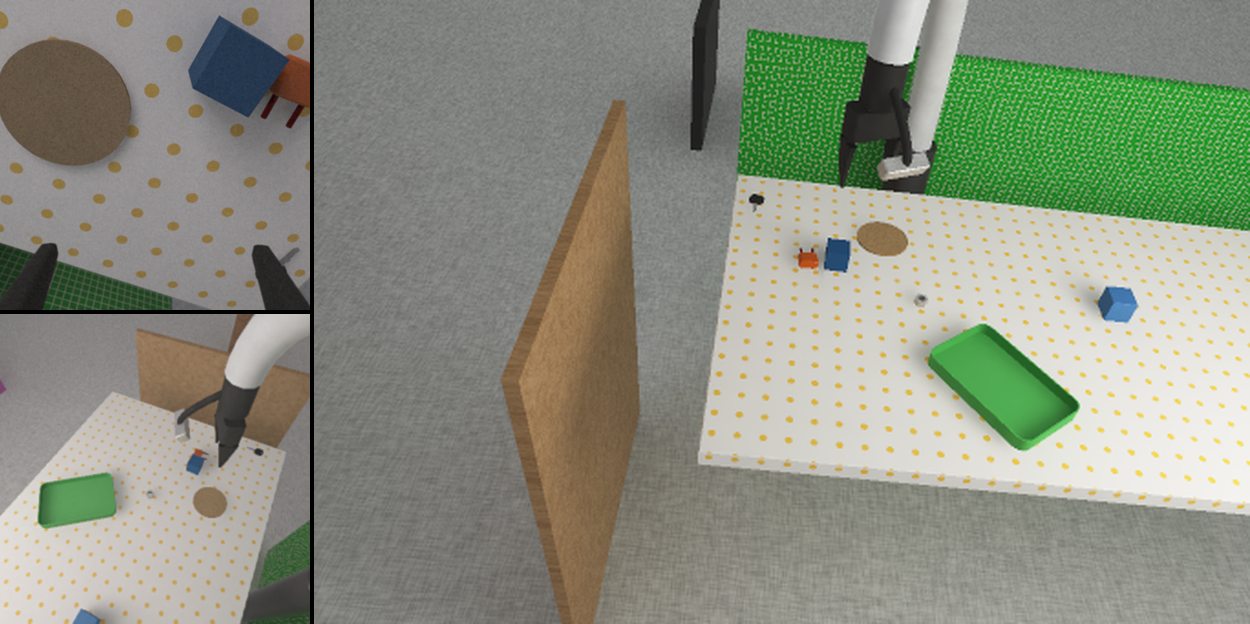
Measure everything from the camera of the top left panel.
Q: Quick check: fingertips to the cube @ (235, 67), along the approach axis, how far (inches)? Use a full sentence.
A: The axial distance from the jaws to the cube @ (235, 67) is 3.4 inches.
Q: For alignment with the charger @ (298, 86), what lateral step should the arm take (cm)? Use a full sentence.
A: The lateral shift required before the jaws line up with the charger @ (298, 86) is 8.5 centimeters right.
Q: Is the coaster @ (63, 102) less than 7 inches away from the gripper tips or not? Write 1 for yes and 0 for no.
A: 1
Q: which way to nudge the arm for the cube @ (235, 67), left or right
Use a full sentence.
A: To reach the cube @ (235, 67), the hand has to go right.
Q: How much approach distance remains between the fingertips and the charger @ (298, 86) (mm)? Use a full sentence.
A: Depth-wise, along the approach, the charger @ (298, 86) lies in front of the fingers by 107 millimeters.
